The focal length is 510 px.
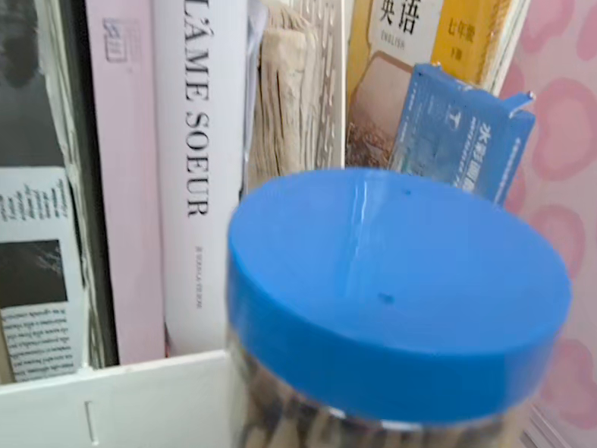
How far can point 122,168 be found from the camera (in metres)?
0.197

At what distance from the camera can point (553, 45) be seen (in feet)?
1.261

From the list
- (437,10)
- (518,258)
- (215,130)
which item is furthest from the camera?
(437,10)

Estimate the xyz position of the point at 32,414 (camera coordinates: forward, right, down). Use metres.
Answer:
(0.217, -0.110, 0.074)

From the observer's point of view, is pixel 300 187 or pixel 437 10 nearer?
pixel 300 187

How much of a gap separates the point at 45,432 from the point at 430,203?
0.198 meters

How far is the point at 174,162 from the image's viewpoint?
0.253m

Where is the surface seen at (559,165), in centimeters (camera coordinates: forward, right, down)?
(38.4, 20.3, -4.1)

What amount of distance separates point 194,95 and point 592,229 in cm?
29.3

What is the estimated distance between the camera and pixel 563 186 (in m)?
0.382

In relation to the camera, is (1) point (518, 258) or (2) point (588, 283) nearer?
(1) point (518, 258)

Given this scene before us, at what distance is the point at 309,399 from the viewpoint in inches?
3.22

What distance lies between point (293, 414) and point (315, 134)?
0.916 ft

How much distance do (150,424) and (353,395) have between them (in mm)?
191

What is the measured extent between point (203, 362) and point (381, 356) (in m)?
0.175

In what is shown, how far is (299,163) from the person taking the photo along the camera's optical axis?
0.343 meters

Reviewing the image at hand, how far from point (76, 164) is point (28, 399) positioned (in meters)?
0.092

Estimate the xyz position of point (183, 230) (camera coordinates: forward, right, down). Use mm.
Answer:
(271, -59, 4)

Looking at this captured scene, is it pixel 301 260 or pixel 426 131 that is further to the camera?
pixel 426 131

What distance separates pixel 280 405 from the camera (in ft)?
0.285

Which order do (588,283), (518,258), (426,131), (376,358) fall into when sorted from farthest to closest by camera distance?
(588,283)
(426,131)
(518,258)
(376,358)

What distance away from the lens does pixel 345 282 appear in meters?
0.083

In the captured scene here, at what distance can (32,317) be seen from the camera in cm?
26.3
